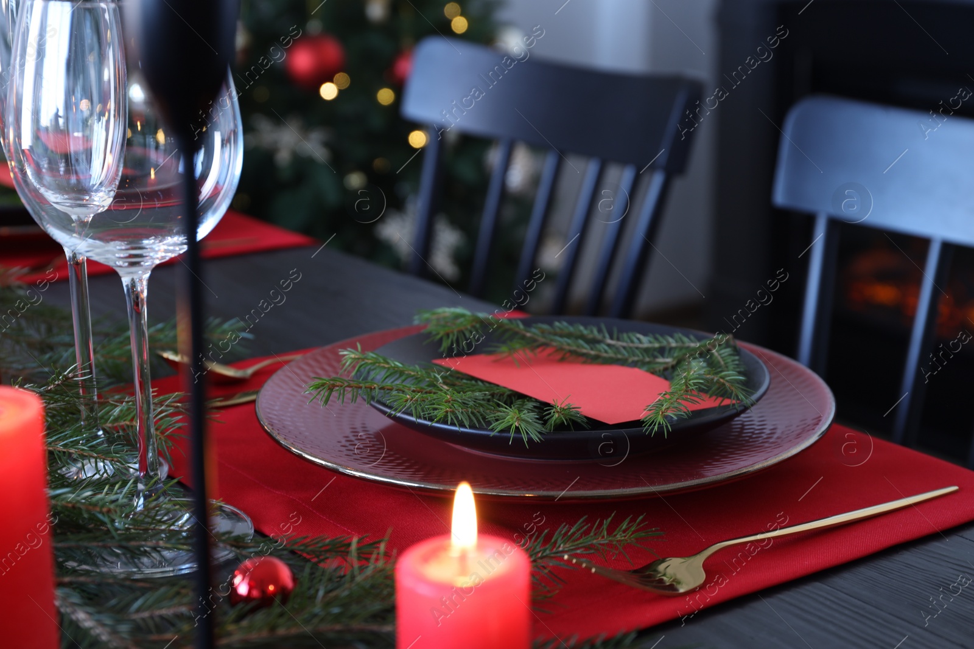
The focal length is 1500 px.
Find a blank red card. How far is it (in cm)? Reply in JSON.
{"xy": [573, 384], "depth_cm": 87.8}
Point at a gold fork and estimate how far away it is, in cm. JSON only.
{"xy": [693, 565], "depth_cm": 73.8}
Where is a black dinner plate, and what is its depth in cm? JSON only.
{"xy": [569, 439], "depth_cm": 79.4}
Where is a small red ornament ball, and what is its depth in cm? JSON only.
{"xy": [261, 582], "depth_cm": 67.1}
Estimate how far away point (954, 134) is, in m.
1.11
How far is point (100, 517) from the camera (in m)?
0.72
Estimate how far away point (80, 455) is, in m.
0.79
